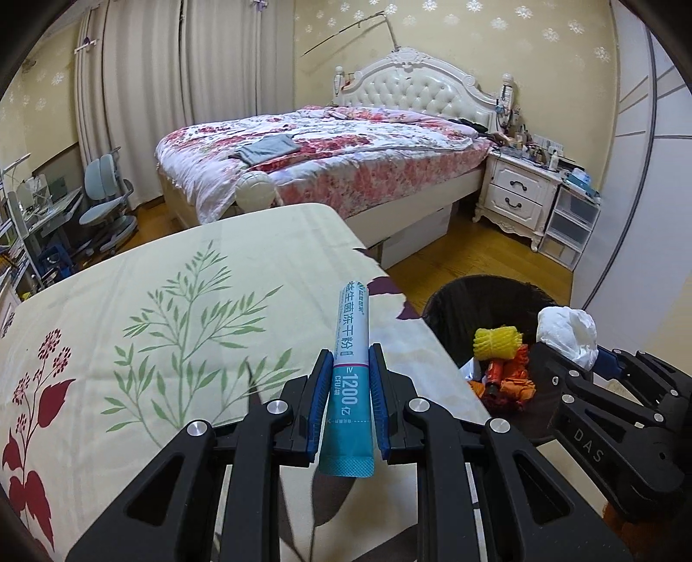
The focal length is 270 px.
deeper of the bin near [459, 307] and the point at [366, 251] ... bin near [459, 307]
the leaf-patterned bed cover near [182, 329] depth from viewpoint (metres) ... 0.207
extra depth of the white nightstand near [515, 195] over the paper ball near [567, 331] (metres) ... 1.300
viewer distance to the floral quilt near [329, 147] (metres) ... 0.748
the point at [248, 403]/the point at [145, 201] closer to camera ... point at [248, 403]
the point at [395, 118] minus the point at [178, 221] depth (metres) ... -0.273
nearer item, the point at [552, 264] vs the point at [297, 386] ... point at [297, 386]
